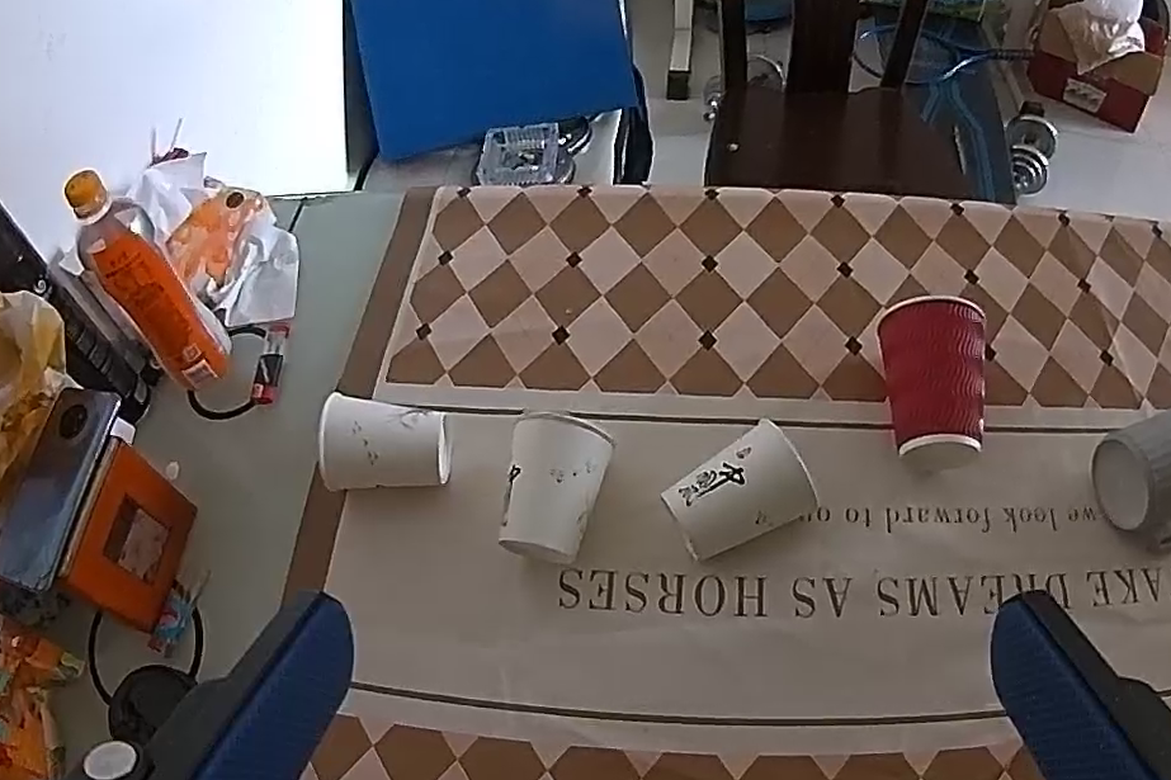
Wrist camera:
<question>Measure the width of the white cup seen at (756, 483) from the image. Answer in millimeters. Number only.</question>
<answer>61</answer>
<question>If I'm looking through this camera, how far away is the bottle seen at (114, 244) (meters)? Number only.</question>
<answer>0.477</answer>
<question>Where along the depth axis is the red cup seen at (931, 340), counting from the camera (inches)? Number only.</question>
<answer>21.7</answer>
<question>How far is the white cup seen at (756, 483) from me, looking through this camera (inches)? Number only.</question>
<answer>19.9</answer>
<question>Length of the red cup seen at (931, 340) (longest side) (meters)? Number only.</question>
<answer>0.127</answer>
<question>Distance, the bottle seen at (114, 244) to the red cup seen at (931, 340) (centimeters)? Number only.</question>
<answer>62.1</answer>
